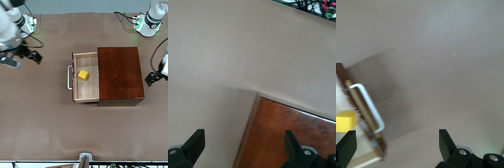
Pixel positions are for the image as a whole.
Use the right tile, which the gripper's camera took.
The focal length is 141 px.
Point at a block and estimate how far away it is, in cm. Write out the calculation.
Pixel: (344, 121)
Edge pixels: (344, 111), (344, 132)
Span in pixels = 132 − 111 = 21 px
True span ≈ 6.5 cm
Depth = focal length × true span ÷ span in pixels = 141 × 6.5 ÷ 21 = 43.6 cm
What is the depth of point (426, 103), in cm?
56.9
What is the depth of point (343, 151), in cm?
11.9
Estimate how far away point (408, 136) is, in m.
0.600
